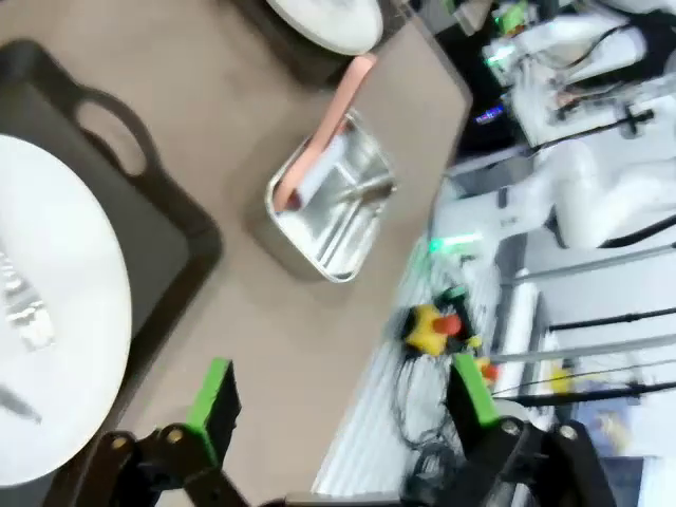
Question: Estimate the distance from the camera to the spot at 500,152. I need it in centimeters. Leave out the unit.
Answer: 181.7

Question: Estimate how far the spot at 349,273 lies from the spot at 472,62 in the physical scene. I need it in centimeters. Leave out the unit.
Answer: 153.5

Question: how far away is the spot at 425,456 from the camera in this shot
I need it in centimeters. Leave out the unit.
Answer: 71.8

